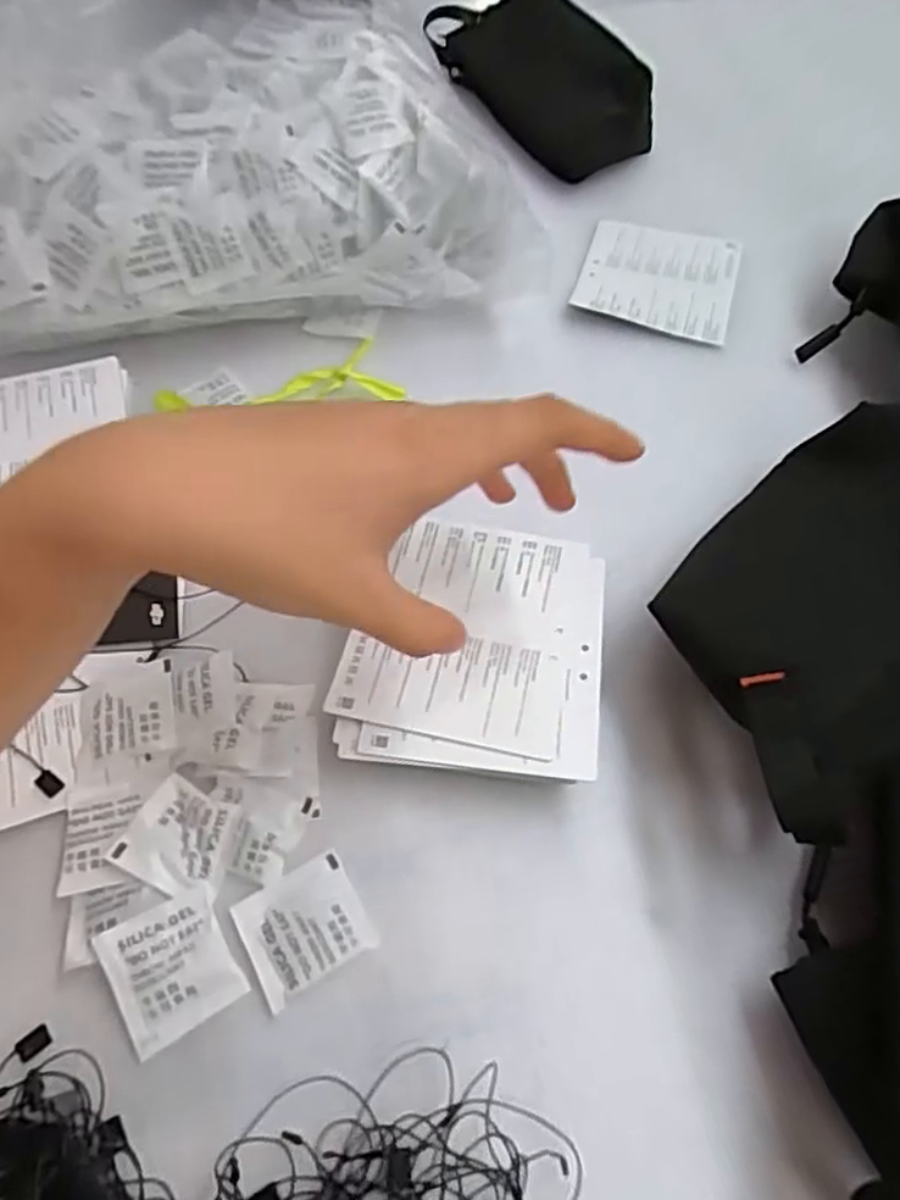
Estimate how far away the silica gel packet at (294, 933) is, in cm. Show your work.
Edges: (250, 963), (359, 899)
Physical size ≈ 4.6 cm
Size in pixels = √((359 − 250)² + (963 − 899)²) = 126 px
Focal length ≈ 790 px
Depth = focal length × physical size ÷ size in pixels = 790 × 4.6 ÷ 126 = 28.8 cm
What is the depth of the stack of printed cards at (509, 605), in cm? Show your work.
Edges: (322, 705), (600, 705)
Physical size ≈ 11.7 cm
Size in pixels = 600 − 322 = 278 px
Depth = focal length × physical size ÷ size in pixels = 790 × 11.7 ÷ 278 = 33.2 cm
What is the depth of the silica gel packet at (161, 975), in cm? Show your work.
Edges: (140, 913), (194, 1029)
Physical size ≈ 4.4 cm
Size in pixels = √((194 − 140)² + (1029 − 913)²) = 128 px
Depth = focal length × physical size ÷ size in pixels = 790 × 4.4 ÷ 128 = 27.2 cm
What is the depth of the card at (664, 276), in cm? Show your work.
Edges: (582, 264), (733, 297)
Physical size ≈ 9.4 cm
Size in pixels = √((733 − 582)² + (297 − 264)²) = 155 px
Depth = focal length × physical size ÷ size in pixels = 790 × 9.4 ÷ 155 = 47.9 cm
